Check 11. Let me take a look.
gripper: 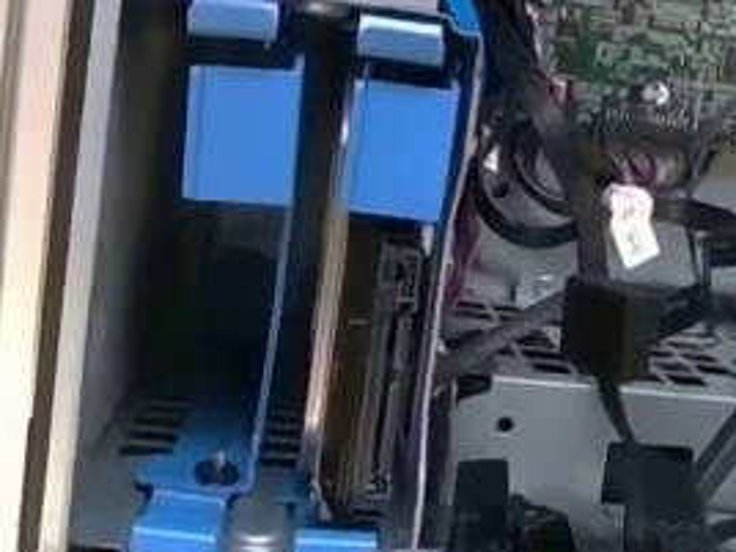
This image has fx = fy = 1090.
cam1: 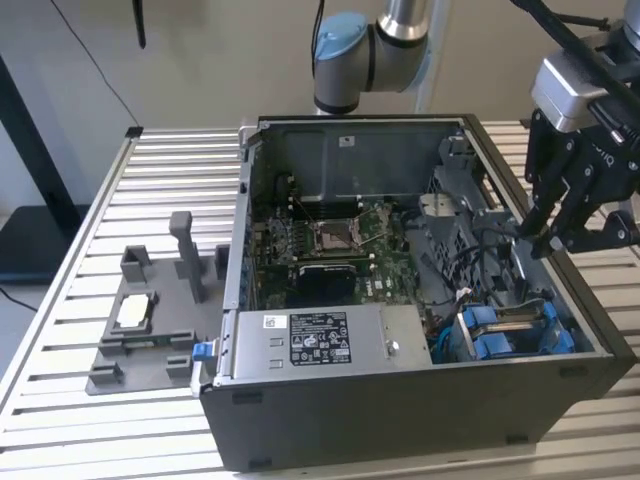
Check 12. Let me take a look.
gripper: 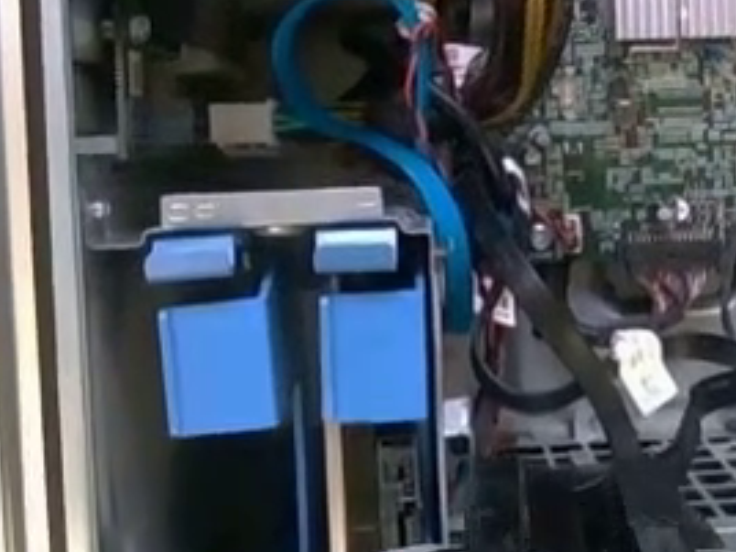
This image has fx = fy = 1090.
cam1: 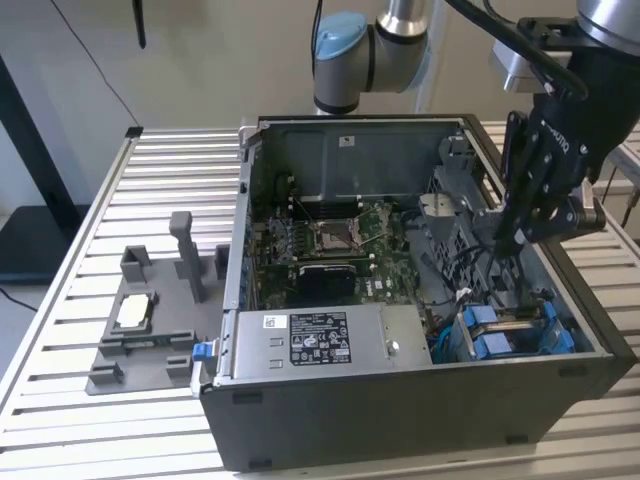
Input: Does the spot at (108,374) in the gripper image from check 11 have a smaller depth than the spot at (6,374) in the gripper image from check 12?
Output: yes
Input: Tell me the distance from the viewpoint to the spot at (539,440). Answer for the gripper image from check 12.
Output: about 0.366 m
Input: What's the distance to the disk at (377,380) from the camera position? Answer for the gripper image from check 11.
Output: about 0.227 m
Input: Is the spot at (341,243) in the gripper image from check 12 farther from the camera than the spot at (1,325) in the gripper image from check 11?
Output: no
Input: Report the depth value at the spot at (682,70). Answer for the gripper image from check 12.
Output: about 0.340 m
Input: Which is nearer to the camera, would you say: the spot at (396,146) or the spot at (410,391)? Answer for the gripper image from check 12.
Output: the spot at (410,391)
